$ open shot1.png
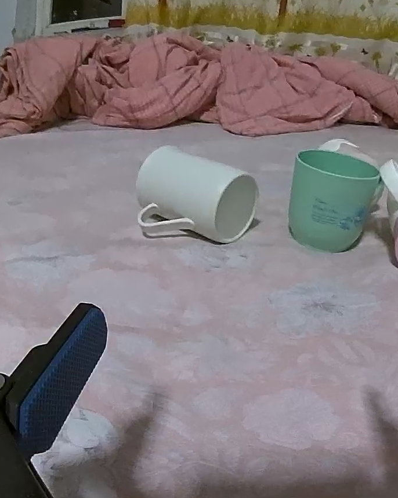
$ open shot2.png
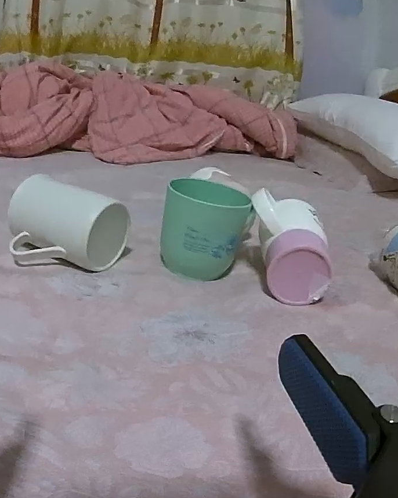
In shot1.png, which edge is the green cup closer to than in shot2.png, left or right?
right
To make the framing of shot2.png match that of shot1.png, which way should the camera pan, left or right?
left
